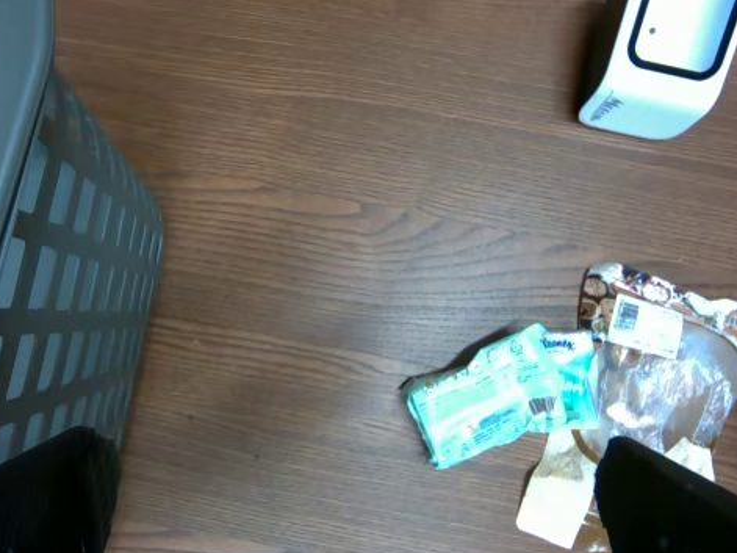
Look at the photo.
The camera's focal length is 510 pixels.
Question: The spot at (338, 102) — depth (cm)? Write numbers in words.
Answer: forty-three centimetres

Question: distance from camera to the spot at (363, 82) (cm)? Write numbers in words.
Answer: forty-four centimetres

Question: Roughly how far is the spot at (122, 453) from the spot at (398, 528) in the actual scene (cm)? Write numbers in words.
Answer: twenty-three centimetres

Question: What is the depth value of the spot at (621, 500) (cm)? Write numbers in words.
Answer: nine centimetres

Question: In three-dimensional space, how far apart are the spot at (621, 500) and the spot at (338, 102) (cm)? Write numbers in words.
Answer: forty centimetres

